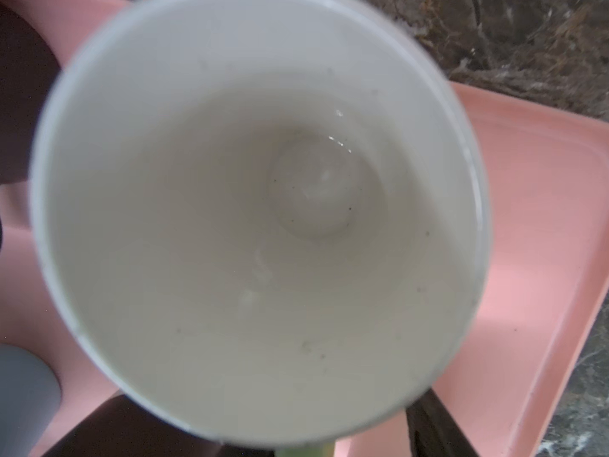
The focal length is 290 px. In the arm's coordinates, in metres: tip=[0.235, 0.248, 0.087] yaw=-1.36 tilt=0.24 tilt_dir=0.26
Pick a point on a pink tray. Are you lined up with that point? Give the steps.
Pink tray: at (558, 244)
Going straight down, the gripper lands at: (345, 292)
Gap right in the image ≈ 0.119 m
Gap up in the image ≈ 0.028 m
Image right, in the arm's axes = (cos(yaw), sin(yaw)) = (cos(-1.36), sin(-1.36)) = (0.209, -0.978)
Image up, in the arm's axes = (-sin(yaw), cos(yaw)) = (0.978, 0.209)
Move = gap right × image right + gap up × image up = 0.119 × (0.209, -0.978) + 0.028 × (0.978, 0.209) = (0.052, -0.111) m
Target = tip + move = (0.235, 0.248) + (0.052, -0.111) = (0.287, 0.137) m
Length of the move = √(0.052² + (-0.111)²) = 0.123 m
Lined up (within 0.02 m)? 0.123 ≥ 0.02, so no
